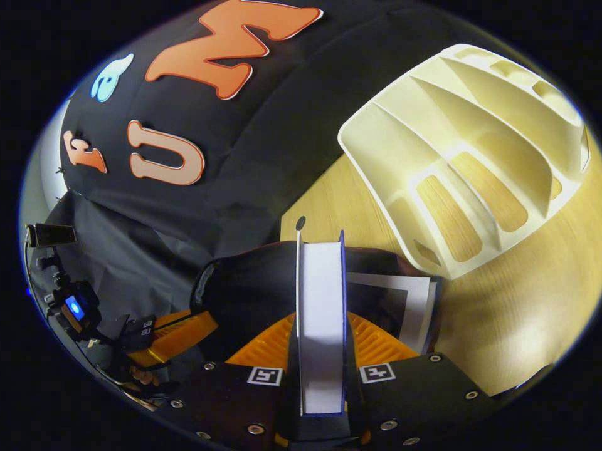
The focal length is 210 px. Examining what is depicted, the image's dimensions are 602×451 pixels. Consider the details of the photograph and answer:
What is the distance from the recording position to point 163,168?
0.505 meters

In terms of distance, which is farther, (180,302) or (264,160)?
(180,302)

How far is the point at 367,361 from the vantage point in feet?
0.239

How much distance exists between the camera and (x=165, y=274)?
747 mm

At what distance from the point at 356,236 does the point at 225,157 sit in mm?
425

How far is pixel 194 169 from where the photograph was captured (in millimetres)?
527

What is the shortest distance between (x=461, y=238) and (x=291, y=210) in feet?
1.868

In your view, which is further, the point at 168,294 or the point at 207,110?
the point at 168,294

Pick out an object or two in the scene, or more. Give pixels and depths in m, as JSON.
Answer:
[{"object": "bookshelf", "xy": [468, 156], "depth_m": 0.230}]

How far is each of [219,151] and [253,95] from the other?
0.668 feet

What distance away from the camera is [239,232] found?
69.9cm

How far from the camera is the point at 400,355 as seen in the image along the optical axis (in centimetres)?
7.1

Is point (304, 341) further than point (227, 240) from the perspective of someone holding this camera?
No

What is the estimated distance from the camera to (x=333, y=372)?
0.303ft

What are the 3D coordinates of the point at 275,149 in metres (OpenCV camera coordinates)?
(-0.073, -0.243, 0.531)

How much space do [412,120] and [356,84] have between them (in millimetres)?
262

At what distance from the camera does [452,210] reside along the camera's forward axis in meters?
0.244

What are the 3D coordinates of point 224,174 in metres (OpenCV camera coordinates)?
(-0.227, -0.172, 0.553)
